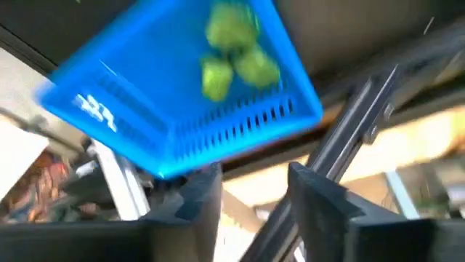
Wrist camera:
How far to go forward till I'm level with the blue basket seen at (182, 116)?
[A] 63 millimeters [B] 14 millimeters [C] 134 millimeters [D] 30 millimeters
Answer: C
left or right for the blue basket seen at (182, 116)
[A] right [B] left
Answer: B
